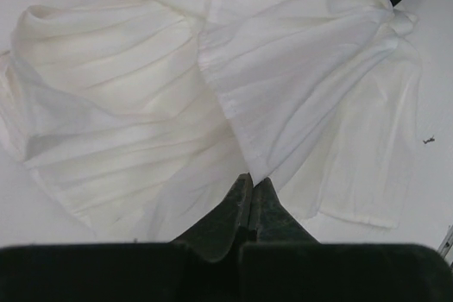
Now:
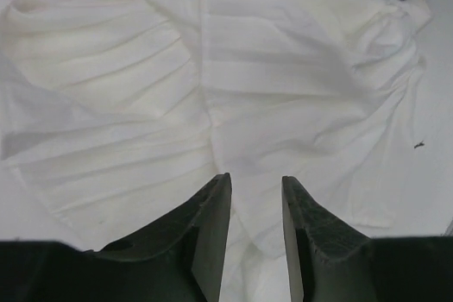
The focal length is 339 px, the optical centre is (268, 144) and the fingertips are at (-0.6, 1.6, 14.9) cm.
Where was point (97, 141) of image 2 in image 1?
[116, 142]
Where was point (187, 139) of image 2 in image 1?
[201, 137]
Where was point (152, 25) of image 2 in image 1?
[167, 24]
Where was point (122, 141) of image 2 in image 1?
[139, 140]
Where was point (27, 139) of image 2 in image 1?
[49, 141]
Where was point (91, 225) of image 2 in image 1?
[108, 222]
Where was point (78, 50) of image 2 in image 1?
[94, 53]
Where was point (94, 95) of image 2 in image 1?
[111, 96]
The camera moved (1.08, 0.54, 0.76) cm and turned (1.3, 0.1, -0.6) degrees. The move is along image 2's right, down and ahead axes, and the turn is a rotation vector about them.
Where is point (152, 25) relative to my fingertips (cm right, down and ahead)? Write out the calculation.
In image 1: (167, 24)
Lens distortion: small
With the camera's turn undone = (167, 24) rotated by (-1.3, -0.1, 0.6) degrees = (168, 31)
Parallax in x = 168 - 152 = 16 px
Pixels from centre = 168 - 268 = -100 px
Depth = (focal length × move right - pixels from centre × move ahead) / parallax = (339 × 1.08 - (-100) × 0.76) / 16 = (366.12 - (-76)) / 16 = 442.12 / 16 = 27.6 cm
Right of the camera = (x - centre x) × depth / focal length = (152 - 268) × 27.6 / 339 = -9.4 cm
Down from the camera = (y - centre y) × depth / focal length = (25 - 144) × 27.6 / 339 = -9.7 cm
Offset = (right, down, depth) - fingertips = (-9.4, -9.7, 27.6) - (-0.6, 1.6, 14.9) = (-8.8, -11.3, 12.7) cm
If I closed now, would that point be between the fingertips? no
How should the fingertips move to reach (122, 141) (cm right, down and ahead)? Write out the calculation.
In image 1: (139, 140)
Lens distortion: small
With the camera's turn undone = (139, 140) rotated by (-1.3, -0.1, 0.6) degrees = (138, 146)
Parallax in x = 138 - 122 = 16 px
Pixels from centre = 138 - 268 = -130 px
Depth = (focal length × move right - pixels from centre × move ahead) / parallax = (339 × 1.08 - (-130) × 0.76) / 16 = (366.12 - (-98.8)) / 16 = 464.92 / 16 = 29.1 cm
Right of the camera = (x - centre x) × depth / focal length = (122 - 268) × 29.1 / 339 = -12.5 cm
Down from the camera = (y - centre y) × depth / focal length = (141 - 144) × 29.1 / 339 = -0.3 cm
Offset = (right, down, depth) - fingertips = (-12.5, -0.3, 29.1) - (-0.6, 1.6, 14.9) = (-11.9, -1.9, 14.2) cm
If I closed now, would that point be between the fingertips? no
